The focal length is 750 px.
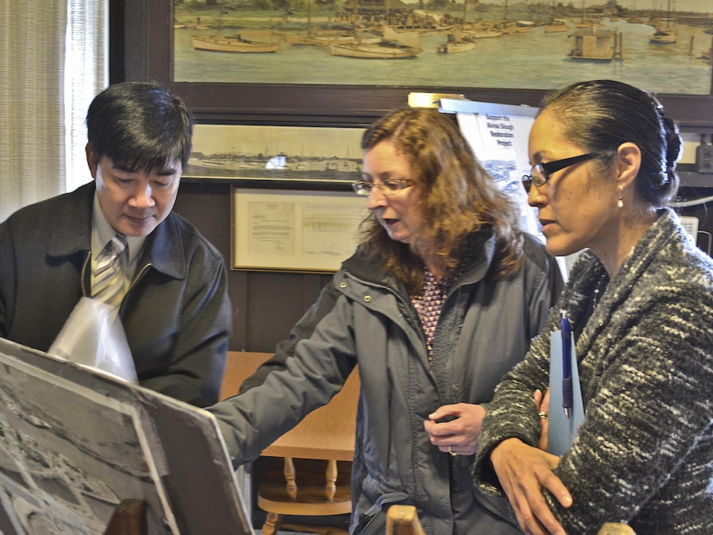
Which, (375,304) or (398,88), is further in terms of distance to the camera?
(398,88)

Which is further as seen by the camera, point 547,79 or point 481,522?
point 547,79

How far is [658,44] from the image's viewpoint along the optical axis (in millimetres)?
2985

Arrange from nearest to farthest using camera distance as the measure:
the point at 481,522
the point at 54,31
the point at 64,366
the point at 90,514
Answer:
the point at 64,366 < the point at 90,514 < the point at 481,522 < the point at 54,31

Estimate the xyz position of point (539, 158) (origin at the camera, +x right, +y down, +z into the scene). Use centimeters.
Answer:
(26, -16, 108)

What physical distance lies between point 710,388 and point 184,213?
101 inches

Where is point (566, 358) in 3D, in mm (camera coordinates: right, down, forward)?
(292, 127, 1053)

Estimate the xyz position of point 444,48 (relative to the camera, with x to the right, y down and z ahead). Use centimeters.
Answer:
(35, -88, 299)

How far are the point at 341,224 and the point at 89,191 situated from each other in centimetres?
165

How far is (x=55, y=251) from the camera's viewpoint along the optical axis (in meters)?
1.41

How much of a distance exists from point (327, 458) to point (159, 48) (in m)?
1.81

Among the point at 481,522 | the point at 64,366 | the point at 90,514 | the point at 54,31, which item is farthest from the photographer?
the point at 54,31

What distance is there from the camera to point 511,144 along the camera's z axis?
258cm

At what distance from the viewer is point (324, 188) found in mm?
3057

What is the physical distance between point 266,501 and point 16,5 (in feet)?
6.98

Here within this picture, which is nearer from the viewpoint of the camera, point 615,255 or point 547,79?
point 615,255

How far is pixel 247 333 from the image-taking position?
3192mm

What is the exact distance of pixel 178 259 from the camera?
1.46 m

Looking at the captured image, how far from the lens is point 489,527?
1.40 m

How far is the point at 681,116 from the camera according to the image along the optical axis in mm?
2998

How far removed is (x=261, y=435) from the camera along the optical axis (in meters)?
1.28

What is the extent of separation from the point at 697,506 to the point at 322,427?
1.57 m

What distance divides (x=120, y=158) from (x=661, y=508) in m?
1.02
